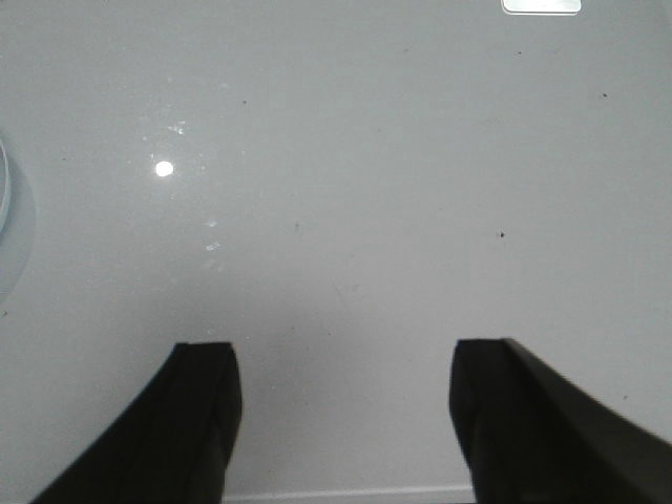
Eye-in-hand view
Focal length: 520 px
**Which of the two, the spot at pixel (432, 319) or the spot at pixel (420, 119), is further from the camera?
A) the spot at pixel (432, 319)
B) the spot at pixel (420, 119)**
B

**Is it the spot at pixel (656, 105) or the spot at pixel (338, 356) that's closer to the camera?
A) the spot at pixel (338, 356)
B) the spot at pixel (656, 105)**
A

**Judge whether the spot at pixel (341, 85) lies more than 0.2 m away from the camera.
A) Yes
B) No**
A

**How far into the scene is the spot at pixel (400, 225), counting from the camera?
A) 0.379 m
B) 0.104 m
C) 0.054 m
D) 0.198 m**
A

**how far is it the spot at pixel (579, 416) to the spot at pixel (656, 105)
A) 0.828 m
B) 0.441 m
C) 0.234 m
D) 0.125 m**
B

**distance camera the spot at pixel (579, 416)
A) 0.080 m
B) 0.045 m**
A

